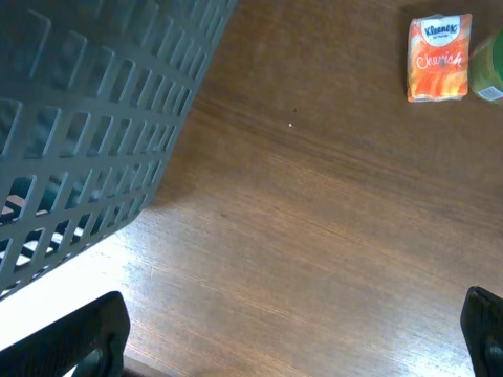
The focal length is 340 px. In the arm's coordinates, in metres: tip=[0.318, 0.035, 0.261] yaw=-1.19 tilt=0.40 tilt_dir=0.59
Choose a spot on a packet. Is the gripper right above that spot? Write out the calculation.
Packet: at (439, 35)
Where the gripper would land: (318, 204)
Offset right in the image ≈ 0.110 m
Offset up in the image ≈ 0.165 m
Image right, in the arm's axes = (cos(yaw), sin(yaw)) = (cos(-1.19), sin(-1.19)) = (0.372, -0.928)
Image up, in the arm's axes = (-sin(yaw), cos(yaw)) = (0.928, 0.372)
Move = offset right × image right + offset up × image up = 0.110 × (0.372, -0.928) + 0.165 × (0.928, 0.372) = (0.194, -0.041) m
New position = tip + move = (0.318, 0.035) + (0.194, -0.041) = (0.512, -0.006) m
Distance to move = √(0.194² + (-0.041)²) = 0.198 m
Lined up (within 0.02 m)? 0.198 ≥ 0.02, so no
